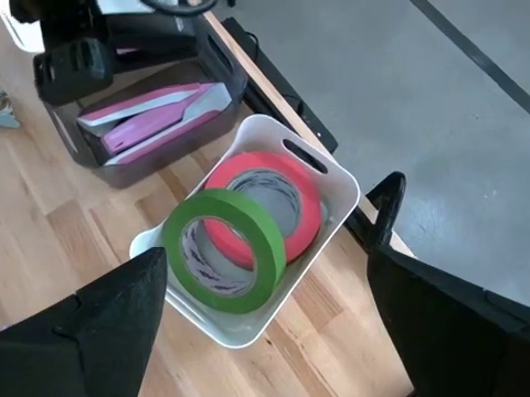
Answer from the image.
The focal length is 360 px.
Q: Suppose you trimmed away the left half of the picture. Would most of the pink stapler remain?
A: No
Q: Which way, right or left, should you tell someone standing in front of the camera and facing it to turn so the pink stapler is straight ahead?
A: Right
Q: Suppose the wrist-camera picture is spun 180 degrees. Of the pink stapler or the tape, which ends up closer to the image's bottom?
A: The pink stapler
